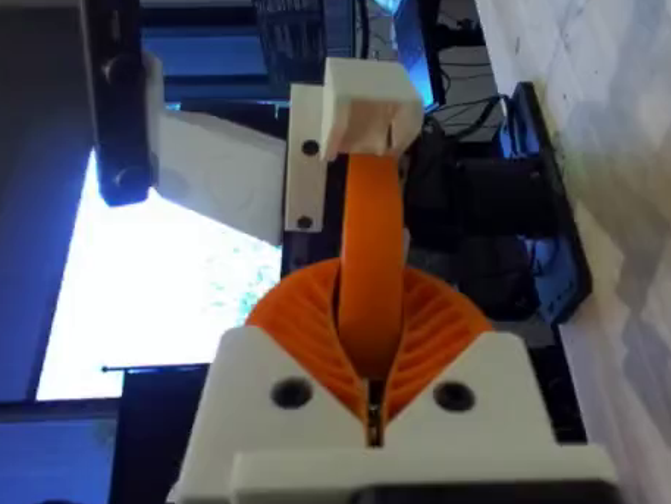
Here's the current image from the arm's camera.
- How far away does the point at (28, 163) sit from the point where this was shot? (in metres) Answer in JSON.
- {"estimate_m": 2.60}
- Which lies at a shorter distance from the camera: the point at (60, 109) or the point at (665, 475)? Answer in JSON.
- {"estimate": "point at (665, 475)"}
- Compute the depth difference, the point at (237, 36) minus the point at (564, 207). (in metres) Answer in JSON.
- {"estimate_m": 2.90}
